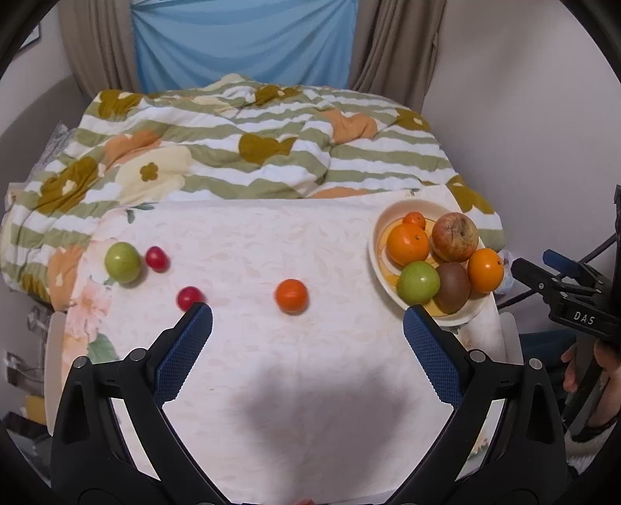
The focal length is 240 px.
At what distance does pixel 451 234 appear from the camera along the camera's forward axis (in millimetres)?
272

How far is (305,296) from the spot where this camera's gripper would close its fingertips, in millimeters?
126

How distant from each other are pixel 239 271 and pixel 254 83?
108.6cm

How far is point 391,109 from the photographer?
944mm

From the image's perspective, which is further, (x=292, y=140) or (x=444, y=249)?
(x=292, y=140)

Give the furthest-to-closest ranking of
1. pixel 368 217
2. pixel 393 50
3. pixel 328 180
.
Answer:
pixel 393 50
pixel 328 180
pixel 368 217

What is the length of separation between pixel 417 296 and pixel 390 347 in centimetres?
6.8

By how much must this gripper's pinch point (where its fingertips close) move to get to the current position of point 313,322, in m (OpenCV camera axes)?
(0.004, 0.061, 0.130)

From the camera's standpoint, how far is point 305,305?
10.67 inches

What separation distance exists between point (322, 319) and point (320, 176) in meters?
0.463

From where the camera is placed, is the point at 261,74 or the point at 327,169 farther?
the point at 261,74

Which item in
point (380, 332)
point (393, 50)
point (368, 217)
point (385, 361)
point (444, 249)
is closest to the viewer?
point (385, 361)

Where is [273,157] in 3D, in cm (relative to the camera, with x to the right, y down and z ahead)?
(-10.0, -22.2, 62.9)

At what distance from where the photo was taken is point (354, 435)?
186 millimetres

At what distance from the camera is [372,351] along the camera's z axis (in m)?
0.244

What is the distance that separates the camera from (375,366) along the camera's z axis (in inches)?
9.21

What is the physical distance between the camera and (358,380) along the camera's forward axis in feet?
0.736

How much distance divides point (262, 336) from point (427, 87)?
1.424 m

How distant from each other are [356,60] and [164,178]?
3.797ft

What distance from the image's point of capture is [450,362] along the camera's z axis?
63mm

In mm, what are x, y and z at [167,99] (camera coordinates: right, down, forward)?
(-663, -649, 836)

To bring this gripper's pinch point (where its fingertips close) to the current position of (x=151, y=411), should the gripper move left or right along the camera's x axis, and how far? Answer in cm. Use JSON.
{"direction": "left", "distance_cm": 4.1}

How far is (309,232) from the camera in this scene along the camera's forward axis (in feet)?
1.082

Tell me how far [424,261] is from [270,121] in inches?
30.77

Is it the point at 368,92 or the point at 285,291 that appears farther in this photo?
the point at 368,92

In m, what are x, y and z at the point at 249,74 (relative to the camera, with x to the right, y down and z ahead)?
(-0.359, -0.979, 1.155)

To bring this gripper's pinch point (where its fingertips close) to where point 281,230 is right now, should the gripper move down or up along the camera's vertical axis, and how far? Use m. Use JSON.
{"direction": "up", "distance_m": 0.045}
